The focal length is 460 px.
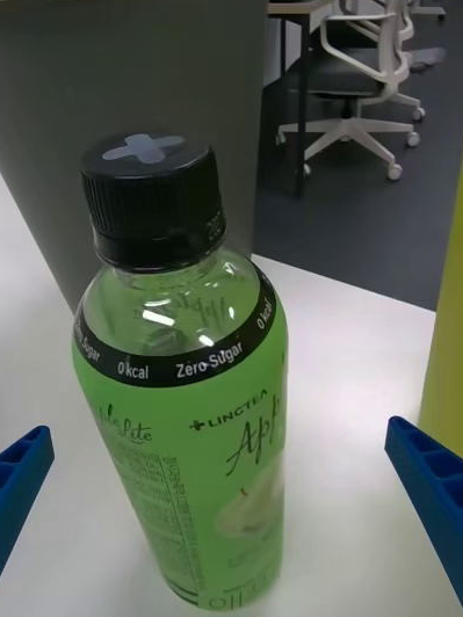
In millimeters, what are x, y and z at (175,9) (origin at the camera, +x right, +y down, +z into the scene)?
(-25, -133, 198)

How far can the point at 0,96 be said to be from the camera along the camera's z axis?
0.22m

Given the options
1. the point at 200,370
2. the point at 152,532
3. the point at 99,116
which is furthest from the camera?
the point at 99,116

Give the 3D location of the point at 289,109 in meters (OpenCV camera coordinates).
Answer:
(0.354, -1.222, 2.780)

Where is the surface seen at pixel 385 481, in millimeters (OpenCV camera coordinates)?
(85, 96, 254)

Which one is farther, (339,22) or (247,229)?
(339,22)

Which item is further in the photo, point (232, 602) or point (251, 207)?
point (251, 207)

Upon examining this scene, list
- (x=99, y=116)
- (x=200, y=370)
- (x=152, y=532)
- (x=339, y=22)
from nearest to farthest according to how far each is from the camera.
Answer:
(x=200, y=370)
(x=152, y=532)
(x=99, y=116)
(x=339, y=22)

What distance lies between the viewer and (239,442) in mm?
124

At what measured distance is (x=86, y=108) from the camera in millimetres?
218

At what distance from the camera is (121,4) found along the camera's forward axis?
0.19 m

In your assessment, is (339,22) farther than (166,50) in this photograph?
Yes

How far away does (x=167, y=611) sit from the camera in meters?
0.21

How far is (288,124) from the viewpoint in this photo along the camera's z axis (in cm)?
256.5

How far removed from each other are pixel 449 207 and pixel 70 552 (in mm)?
1974

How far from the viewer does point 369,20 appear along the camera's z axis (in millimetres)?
1725

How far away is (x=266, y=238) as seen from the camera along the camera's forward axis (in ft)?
5.88

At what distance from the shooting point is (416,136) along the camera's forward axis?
90.58 inches

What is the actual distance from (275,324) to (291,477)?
169 mm

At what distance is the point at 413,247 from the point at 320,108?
110.5 centimetres

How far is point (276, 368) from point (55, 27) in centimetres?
17.6

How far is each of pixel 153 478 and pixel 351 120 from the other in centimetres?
227.1

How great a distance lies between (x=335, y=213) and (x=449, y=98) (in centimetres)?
171.0
